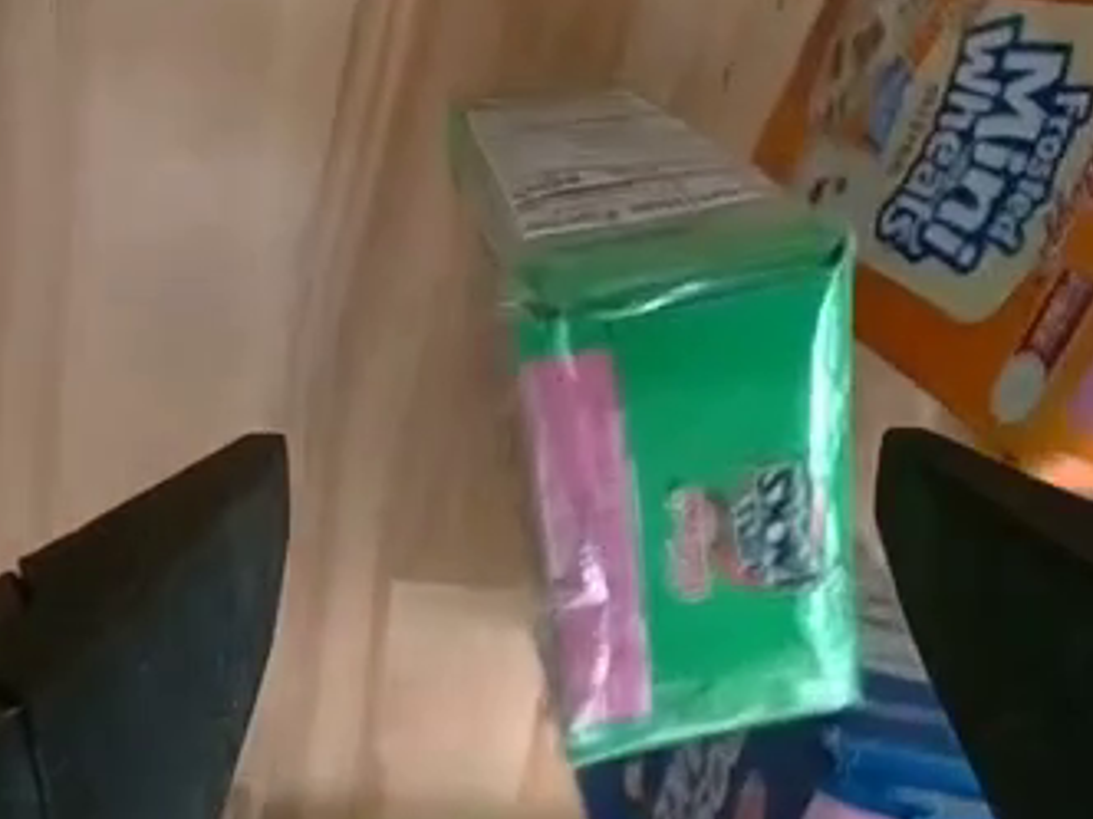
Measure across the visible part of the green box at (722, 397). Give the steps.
Actual size ~ 3.8 cm
Edges: (528, 433), (848, 374)
Apparent size = sqrt((848 - 528)**2 + (433 - 374)**2) = 325 px
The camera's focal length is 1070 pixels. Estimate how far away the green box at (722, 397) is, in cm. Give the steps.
Depth = focal length * actual size / apparent size = 1070 * 3.8 / 325 = 12.5 cm
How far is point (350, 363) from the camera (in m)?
0.25
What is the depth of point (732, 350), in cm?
12.0
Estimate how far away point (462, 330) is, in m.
0.25
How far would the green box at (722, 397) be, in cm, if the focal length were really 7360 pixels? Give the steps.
Depth = focal length * actual size / apparent size = 7360 * 3.8 / 325 = 86.1 cm
